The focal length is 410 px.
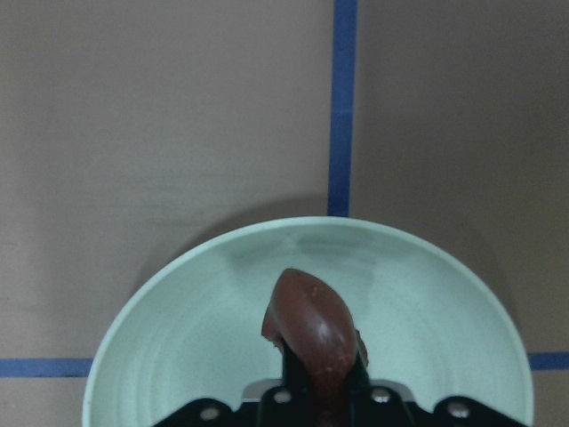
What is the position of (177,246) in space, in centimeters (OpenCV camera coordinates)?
(-5.1, 1.6, 18.8)

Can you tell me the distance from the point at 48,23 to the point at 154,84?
0.157 feet

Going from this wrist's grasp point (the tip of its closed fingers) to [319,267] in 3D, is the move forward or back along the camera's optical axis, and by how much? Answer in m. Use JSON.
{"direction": "forward", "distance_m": 0.028}

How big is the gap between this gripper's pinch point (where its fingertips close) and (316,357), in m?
0.033

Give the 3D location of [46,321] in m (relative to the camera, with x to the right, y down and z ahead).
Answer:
(-0.114, 0.051, 0.193)

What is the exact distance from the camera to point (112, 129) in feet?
0.580

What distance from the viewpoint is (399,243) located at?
171mm

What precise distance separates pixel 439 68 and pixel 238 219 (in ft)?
0.358

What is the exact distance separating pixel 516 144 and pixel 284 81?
10.7 centimetres

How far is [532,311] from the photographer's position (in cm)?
20.1

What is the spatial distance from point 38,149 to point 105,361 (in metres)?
0.095

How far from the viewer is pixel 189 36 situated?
0.170 metres

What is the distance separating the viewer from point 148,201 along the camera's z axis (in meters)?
0.183

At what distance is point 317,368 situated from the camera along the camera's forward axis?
0.129 metres

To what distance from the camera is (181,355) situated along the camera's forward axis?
0.194 m

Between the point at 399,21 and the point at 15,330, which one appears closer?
the point at 399,21

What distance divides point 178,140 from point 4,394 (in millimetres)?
152

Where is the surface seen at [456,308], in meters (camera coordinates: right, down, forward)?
(0.076, 0.043, 0.185)

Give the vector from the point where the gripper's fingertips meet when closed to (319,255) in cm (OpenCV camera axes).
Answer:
(0.2, -3.9, 2.5)

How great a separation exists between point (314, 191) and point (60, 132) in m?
0.113

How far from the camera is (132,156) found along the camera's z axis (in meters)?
0.179

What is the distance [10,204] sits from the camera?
0.595ft

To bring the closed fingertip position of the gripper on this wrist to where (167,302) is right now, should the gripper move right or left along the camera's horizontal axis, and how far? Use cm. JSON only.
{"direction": "left", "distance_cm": 6.5}
